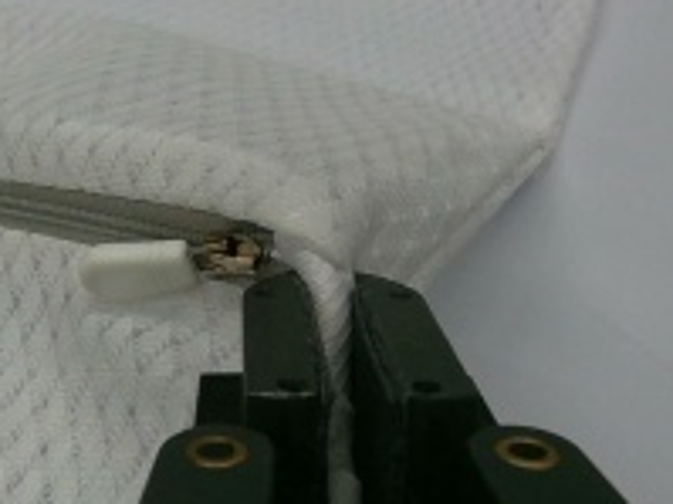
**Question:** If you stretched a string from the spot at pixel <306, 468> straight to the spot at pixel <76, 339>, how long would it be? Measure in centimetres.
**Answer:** Roughly 8.0 centimeters

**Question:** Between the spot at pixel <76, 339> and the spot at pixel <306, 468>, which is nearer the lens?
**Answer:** The spot at pixel <306, 468>

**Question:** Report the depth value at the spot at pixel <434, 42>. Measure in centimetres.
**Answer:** Roughly 24.7 centimeters

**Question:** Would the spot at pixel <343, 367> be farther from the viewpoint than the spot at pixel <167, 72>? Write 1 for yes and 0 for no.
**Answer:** 0

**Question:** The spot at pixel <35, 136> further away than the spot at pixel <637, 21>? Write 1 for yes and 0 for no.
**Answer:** 0

